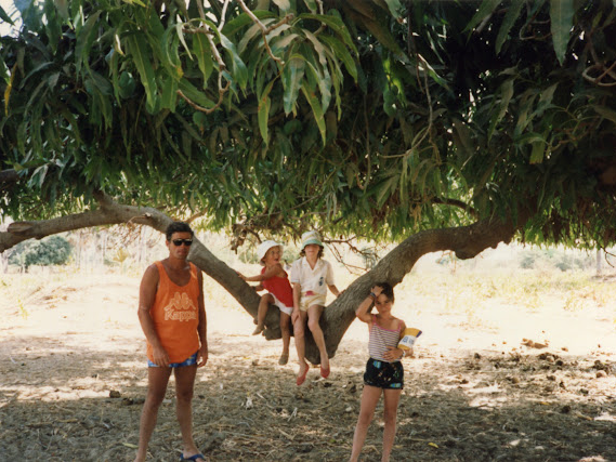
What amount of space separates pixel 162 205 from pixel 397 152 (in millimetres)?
4108

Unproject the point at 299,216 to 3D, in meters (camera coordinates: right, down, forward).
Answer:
(-0.08, -0.13, 4.98)

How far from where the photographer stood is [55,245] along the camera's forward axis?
23486 mm

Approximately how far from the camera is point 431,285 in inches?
614

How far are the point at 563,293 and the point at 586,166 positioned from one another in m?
12.7

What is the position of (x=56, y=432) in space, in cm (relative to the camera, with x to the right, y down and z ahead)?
(-167, 134, 360)

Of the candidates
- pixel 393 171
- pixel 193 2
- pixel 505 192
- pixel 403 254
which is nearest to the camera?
pixel 193 2

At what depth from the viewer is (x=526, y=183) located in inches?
97.3

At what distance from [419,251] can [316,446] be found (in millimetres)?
1434

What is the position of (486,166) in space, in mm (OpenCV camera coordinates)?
(834, -303, 2523)

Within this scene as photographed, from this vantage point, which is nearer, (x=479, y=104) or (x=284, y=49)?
(x=284, y=49)

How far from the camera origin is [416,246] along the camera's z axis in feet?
11.5

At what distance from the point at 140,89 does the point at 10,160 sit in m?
1.41

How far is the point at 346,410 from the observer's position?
4.29m

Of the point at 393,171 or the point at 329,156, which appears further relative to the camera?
the point at 329,156

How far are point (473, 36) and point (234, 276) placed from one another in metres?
2.01

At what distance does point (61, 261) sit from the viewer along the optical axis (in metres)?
23.0

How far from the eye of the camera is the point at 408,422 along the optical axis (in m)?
4.04

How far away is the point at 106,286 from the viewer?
11677 millimetres

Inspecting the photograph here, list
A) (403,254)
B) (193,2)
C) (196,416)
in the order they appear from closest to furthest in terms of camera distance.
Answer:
(193,2) < (403,254) < (196,416)

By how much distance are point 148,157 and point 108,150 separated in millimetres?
205

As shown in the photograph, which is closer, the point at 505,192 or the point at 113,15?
the point at 113,15

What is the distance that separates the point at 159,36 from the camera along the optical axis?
1048 mm
